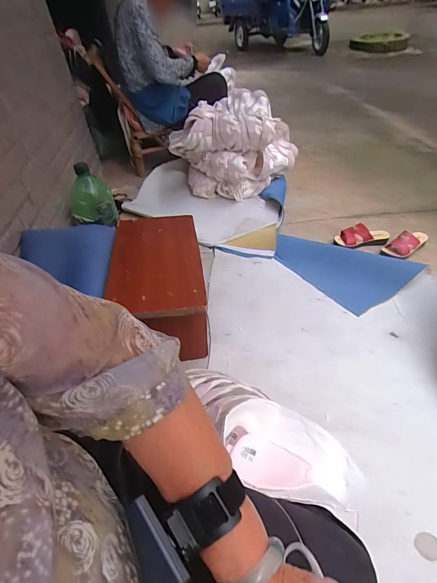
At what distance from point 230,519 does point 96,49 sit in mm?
2056

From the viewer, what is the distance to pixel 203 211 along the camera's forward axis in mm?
1589

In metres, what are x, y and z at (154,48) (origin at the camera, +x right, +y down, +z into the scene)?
(-0.265, -1.014, 1.494)

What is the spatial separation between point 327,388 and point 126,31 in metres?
1.60

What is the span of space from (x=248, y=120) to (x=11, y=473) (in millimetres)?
1527

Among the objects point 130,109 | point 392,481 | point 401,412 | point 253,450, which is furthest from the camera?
point 130,109

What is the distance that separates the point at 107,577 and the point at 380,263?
118.8 centimetres

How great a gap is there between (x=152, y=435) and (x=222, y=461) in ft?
0.20

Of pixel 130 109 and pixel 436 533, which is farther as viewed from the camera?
pixel 130 109

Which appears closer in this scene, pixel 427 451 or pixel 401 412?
pixel 427 451

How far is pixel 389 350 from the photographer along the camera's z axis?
971 millimetres

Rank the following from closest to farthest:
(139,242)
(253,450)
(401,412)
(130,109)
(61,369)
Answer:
(61,369), (253,450), (401,412), (139,242), (130,109)

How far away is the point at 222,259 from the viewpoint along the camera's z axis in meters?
1.35

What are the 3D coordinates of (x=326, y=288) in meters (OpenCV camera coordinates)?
(0.391, -0.011, 1.225)

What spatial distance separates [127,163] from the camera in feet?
6.46

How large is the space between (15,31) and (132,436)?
1.33 m

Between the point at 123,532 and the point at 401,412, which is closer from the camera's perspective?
the point at 123,532

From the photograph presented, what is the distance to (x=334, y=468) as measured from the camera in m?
0.48

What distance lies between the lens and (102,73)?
171.3cm

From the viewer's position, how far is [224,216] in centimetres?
153.1

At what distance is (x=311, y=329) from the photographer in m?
1.04

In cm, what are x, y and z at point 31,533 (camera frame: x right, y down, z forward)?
(-10.3, 13.4, 18.5)

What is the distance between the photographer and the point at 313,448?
1.634 ft
